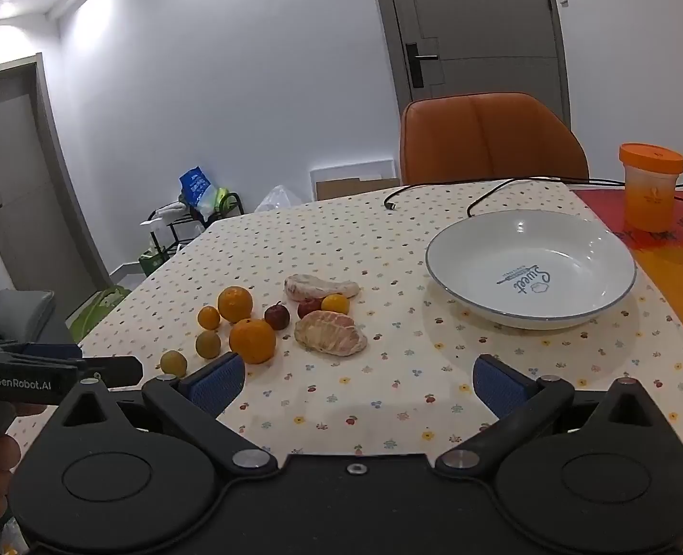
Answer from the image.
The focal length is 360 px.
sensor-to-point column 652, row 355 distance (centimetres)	19.8
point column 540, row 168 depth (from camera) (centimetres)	72.2
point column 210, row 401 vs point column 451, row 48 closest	point column 210, row 401
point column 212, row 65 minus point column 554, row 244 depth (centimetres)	132.8
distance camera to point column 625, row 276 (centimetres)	24.1
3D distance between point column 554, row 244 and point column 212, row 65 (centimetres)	201.5
